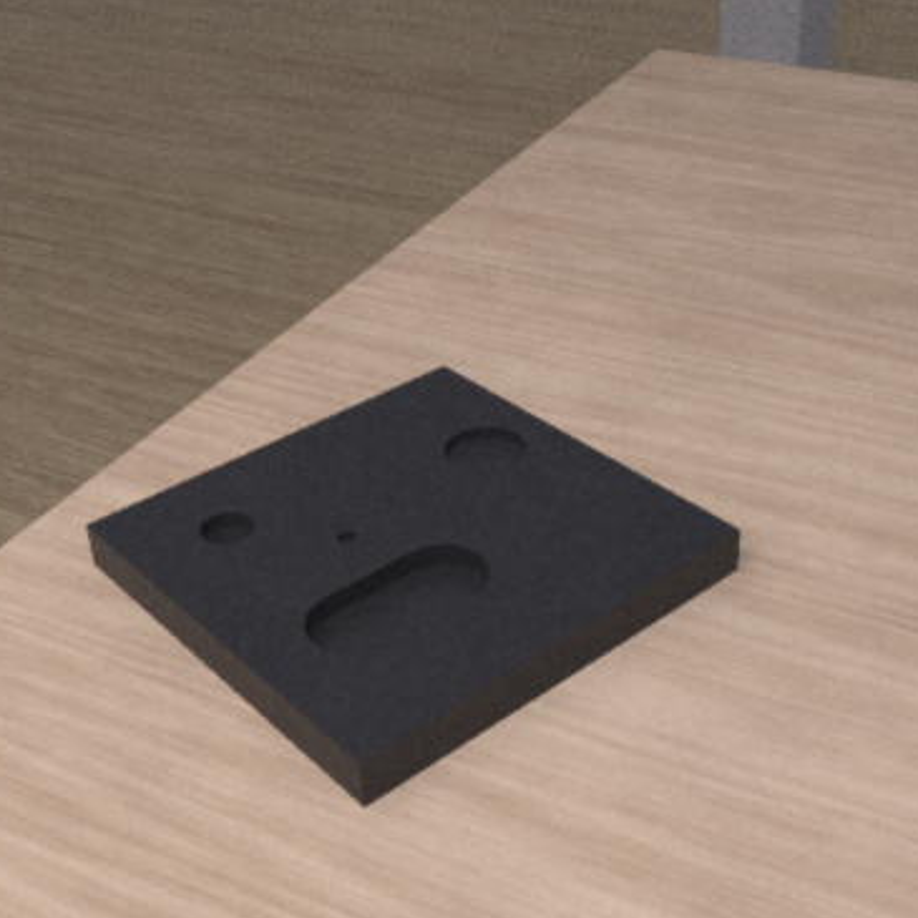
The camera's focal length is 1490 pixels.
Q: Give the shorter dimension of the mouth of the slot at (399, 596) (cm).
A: 4.2
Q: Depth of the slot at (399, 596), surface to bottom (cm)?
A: 1.1
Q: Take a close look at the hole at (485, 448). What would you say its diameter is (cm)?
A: 4.0
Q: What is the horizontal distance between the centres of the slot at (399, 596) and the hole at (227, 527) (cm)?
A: 9.6
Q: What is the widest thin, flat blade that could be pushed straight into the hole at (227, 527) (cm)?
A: 2.5
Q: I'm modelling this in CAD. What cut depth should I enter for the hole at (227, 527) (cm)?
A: 0.8
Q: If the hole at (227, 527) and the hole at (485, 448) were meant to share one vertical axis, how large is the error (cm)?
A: 13.0
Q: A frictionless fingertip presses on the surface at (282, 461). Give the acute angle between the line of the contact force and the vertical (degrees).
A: 0
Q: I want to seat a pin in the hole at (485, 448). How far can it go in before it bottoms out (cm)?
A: 0.6
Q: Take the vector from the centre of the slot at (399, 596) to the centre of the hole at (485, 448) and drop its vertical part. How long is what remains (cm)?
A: 11.8
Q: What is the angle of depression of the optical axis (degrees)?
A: 33
